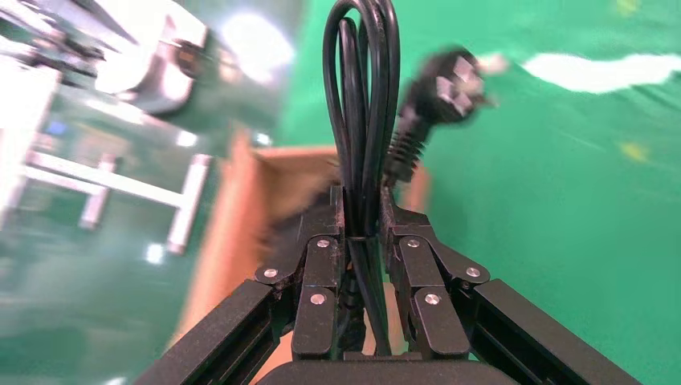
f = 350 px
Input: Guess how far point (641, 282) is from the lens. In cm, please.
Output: 23.2 cm.
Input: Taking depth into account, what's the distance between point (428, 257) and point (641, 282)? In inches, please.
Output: 8.4 in.
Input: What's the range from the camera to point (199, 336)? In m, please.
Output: 0.085 m.
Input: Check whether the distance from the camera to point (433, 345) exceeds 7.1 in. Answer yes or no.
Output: No.
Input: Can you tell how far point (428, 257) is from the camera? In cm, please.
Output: 11.4 cm.
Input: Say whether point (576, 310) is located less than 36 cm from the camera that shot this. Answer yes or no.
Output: Yes.
